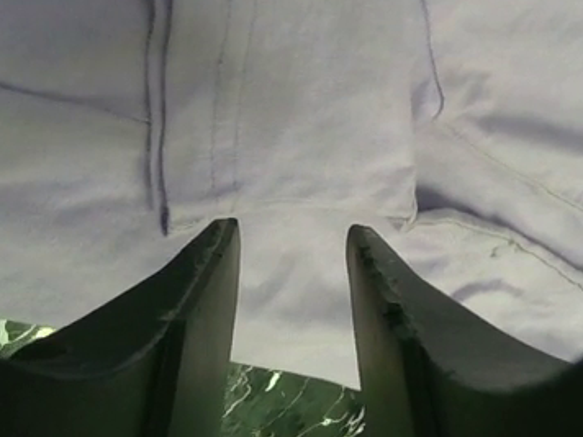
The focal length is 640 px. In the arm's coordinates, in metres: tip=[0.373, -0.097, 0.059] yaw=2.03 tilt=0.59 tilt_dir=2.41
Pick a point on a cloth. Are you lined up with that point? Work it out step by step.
Cloth: pixel (107, 5)
Spot straight below the gripper: (220, 153)
Error right in the image ~ -0.023 m
Error up in the image ~ 0.047 m
Image right, in the arm's axes = (cos(yaw), sin(yaw)) = (cos(2.03), sin(2.03)) = (-0.443, 0.896)
Image up, in the arm's axes = (-sin(yaw), cos(yaw)) = (-0.896, -0.443)
Move = error right * image right + error up * image up = -0.023 * (-0.443, 0.896) + 0.047 * (-0.896, -0.443) = (-0.032, -0.041) m
New position = tip + move = (0.373, -0.097) + (-0.032, -0.041) = (0.341, -0.138) m
Length of the move = sqrt((-0.032)**2 + (-0.041)**2) = 0.052 m
Lined up (within 0.02 m)? 0.052 >= 0.02, so no
